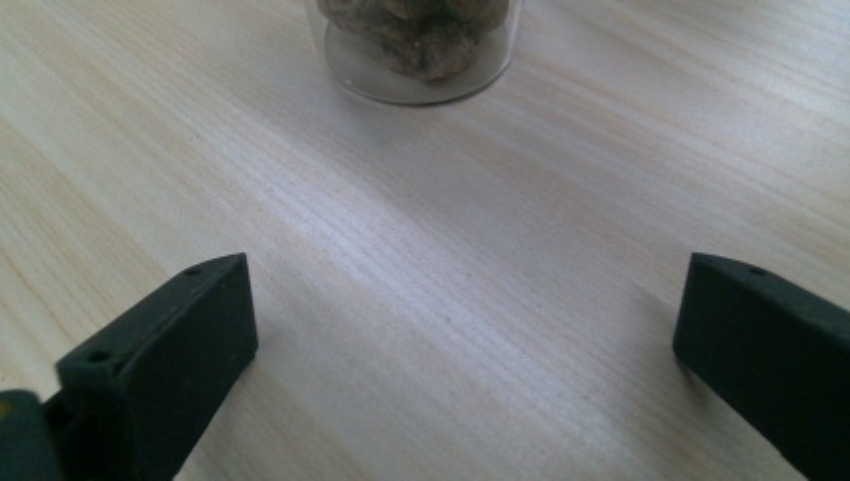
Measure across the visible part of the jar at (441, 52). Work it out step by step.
True size ~ 5.6 cm
Endpoints: (319, 52), (510, 52)
Apparent size = 510 - 319 = 191 px
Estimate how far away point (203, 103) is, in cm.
13.1
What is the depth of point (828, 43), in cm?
14.2
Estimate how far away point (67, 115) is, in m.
0.13
